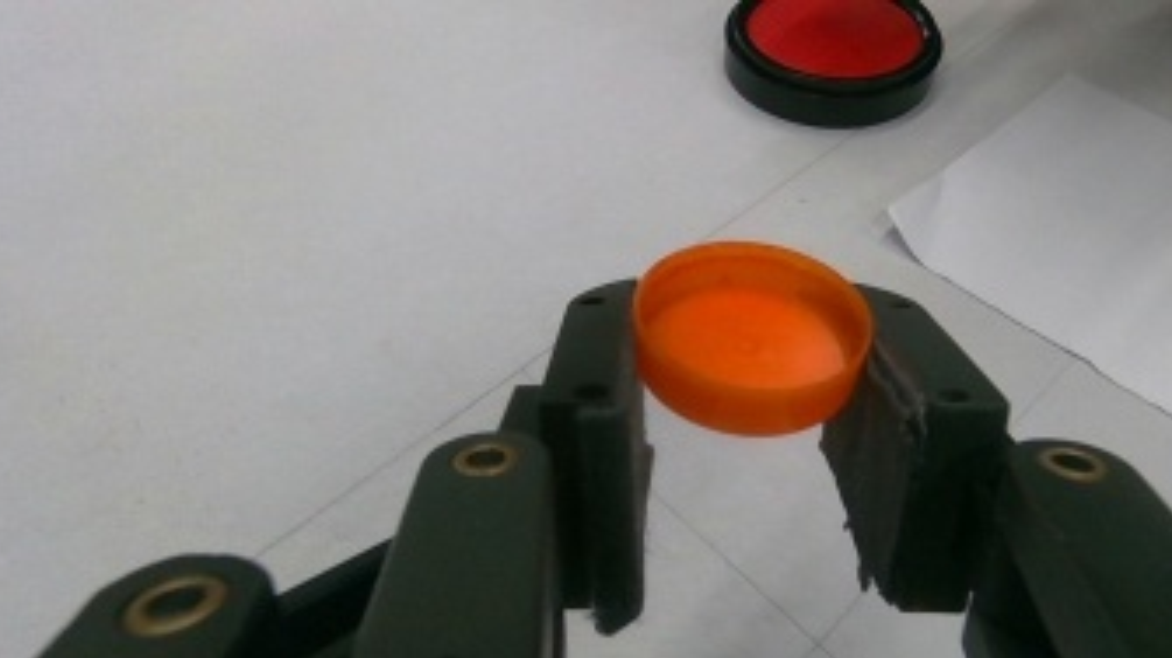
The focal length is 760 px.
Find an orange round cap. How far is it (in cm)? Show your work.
Location: (750, 358)
Edges: (638, 339), (872, 339)
Size in the image = 872 − 638 = 234 px
True size ≈ 3.2 cm
Distance from the camera = focal length × true size / size in the image = 760 × 3.2 / 234 = 10.4 cm
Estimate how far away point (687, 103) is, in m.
0.240
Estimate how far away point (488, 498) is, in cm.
7.2
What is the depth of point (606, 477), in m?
0.083
